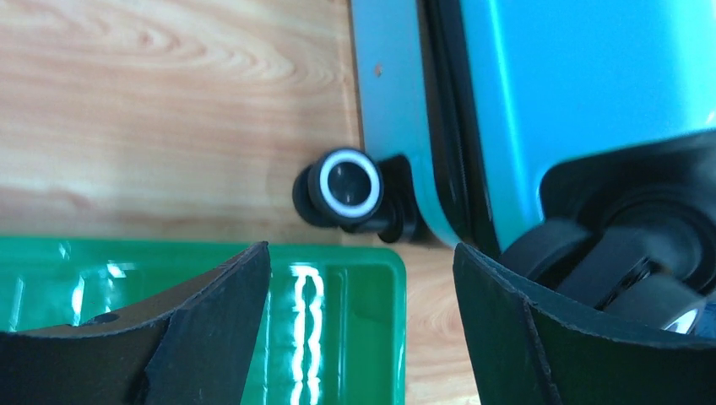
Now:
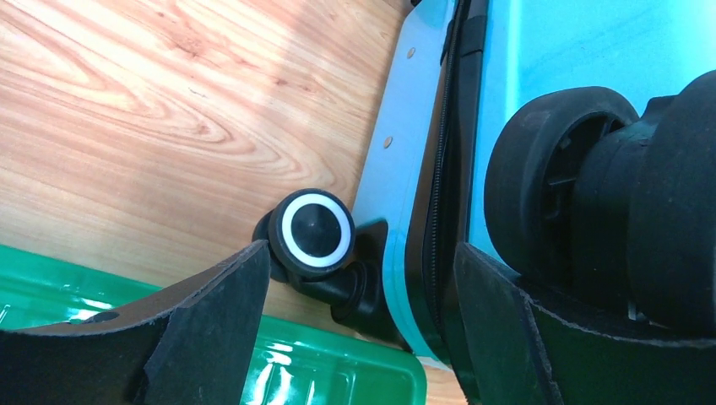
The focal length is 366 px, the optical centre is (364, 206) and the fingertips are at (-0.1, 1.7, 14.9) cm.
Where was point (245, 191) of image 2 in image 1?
[213, 97]
